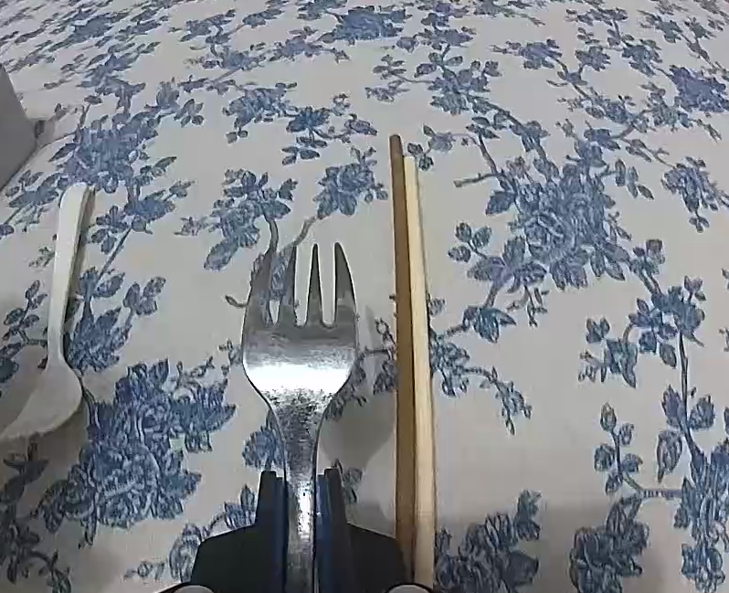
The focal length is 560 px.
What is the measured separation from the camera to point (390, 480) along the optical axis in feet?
0.53

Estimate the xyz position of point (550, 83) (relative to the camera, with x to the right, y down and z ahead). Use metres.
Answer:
(0.112, -0.127, 0.306)

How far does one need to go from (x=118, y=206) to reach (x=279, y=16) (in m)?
0.21

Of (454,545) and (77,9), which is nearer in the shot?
(454,545)

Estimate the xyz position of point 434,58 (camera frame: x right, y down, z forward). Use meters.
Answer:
(0.045, -0.145, 0.321)

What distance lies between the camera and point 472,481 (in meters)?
0.16

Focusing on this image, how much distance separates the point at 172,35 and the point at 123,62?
44mm

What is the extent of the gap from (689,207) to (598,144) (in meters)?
0.06

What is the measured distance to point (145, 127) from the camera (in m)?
0.28

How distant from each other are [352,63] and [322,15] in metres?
0.08

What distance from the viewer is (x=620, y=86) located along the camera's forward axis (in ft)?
1.01

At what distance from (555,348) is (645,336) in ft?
0.13

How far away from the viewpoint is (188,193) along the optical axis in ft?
0.81

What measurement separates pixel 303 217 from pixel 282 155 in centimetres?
4.6

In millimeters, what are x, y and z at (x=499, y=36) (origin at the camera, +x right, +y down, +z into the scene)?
(94, -176, 345)

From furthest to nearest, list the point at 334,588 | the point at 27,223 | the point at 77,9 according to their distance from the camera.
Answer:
the point at 77,9 > the point at 27,223 > the point at 334,588

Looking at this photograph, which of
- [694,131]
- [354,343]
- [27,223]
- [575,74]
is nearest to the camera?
[354,343]

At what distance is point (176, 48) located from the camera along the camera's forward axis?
34.7 cm

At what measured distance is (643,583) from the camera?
0.14 metres

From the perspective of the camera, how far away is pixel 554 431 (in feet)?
0.56

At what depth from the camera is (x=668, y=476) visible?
0.16 m

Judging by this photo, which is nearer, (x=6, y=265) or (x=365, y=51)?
(x=6, y=265)

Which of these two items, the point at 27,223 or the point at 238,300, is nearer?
the point at 238,300
